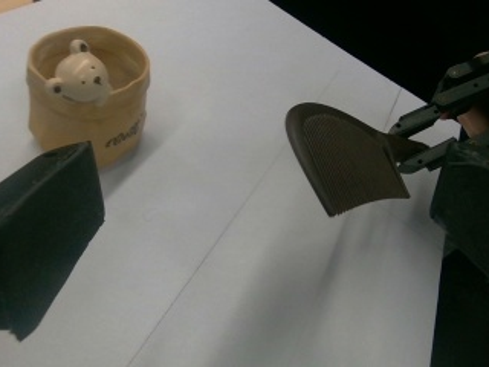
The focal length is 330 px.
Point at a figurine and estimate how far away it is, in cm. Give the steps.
Location: (80, 84)
Edges: (70, 99), (97, 58)
Size in pixels = sqrt((97 - 70)^2 + (99 - 58)^2) = 49 px
Real size ≈ 2.8 cm
Distance = focal length * real size / size in pixels = 330 * 2.8 / 49 = 18.9 cm
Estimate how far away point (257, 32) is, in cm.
45.3
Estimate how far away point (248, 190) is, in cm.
30.4
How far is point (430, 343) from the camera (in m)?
0.281
